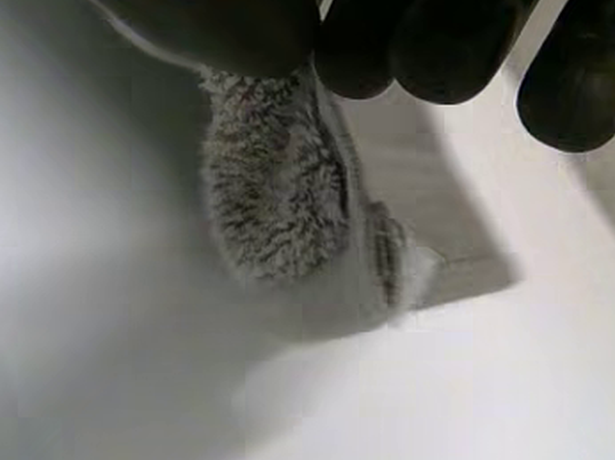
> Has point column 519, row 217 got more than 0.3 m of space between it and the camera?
yes
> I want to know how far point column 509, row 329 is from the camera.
0.47 m
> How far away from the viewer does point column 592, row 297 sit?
0.55 m
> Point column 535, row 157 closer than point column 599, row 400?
no
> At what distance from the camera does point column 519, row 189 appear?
0.56 m
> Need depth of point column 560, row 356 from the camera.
0.49 m
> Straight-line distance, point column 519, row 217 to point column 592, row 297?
0.09 m
